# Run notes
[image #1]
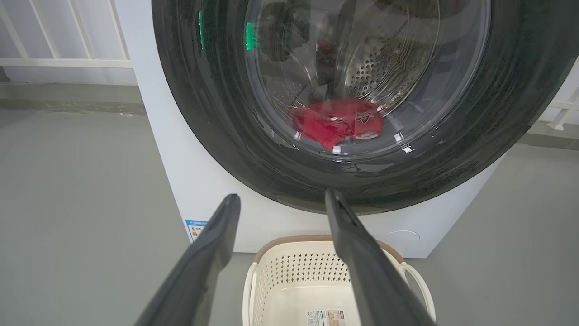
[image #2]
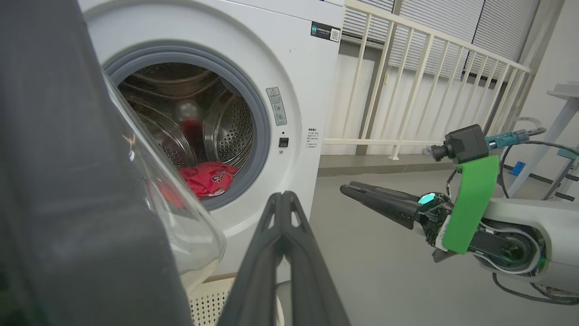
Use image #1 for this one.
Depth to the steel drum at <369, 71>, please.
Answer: 33.9cm
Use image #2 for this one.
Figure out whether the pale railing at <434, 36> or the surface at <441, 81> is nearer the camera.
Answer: the pale railing at <434, 36>
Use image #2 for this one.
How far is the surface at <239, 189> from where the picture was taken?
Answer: 50.4cm
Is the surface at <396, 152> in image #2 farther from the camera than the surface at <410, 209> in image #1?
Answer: yes
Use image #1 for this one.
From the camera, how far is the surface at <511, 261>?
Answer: 55.6cm
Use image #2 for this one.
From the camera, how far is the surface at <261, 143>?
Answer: 48.2cm
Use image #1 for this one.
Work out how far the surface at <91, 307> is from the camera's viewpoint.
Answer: 41.2cm
